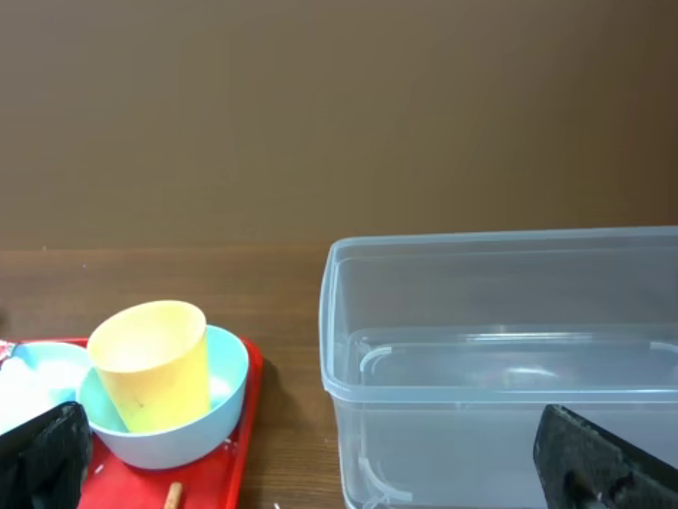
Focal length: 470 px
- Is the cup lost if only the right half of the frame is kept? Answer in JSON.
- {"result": "yes"}
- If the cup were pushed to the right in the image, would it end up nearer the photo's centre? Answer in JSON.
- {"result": "yes"}
